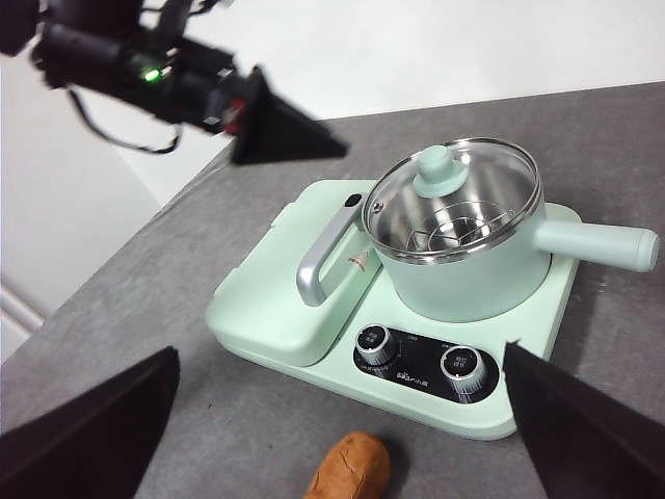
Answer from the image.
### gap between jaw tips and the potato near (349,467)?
11.5 in

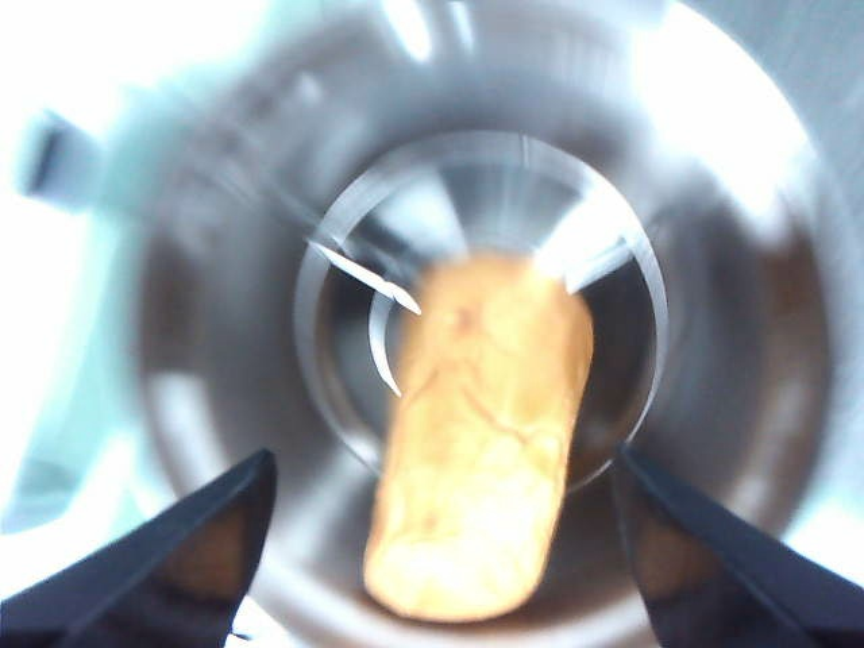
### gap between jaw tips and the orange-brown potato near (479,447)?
0.8 in

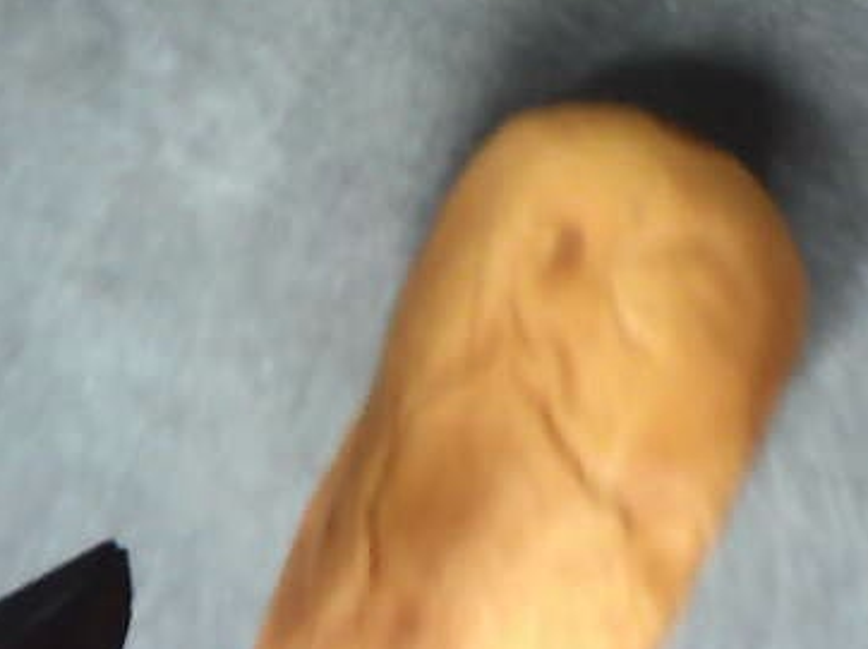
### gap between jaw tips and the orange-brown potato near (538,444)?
0.7 in

